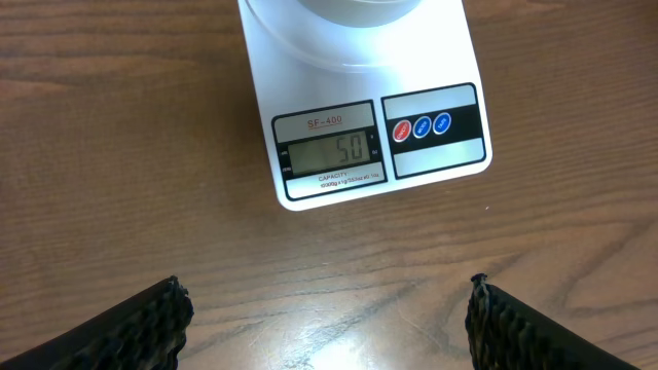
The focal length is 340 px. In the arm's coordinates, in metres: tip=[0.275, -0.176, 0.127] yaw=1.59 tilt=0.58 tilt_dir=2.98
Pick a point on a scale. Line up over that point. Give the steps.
Scale: pixel (368, 90)
Spot straight below the gripper: (306, 257)
Error right in the image ≈ 0.037 m
Error up in the image ≈ 0.109 m
Image right, in the arm's axes = (cos(yaw), sin(yaw)) = (cos(1.59), sin(1.59)) = (-0.019, 1.000)
Image up, in the arm's axes = (-sin(yaw), cos(yaw)) = (-1.000, -0.019)
Move = error right * image right + error up * image up = 0.037 * (-0.019, 1.000) + 0.109 * (-1.000, -0.019) = (-0.110, 0.035) m
Target = tip + move = (0.275, -0.176) + (-0.110, 0.035) = (0.165, -0.141) m
Distance to move = sqrt((-0.110)^2 + 0.035^2) = 0.115 m
Lined up already (within 0.02 m)? 0.115 >= 0.02, so no
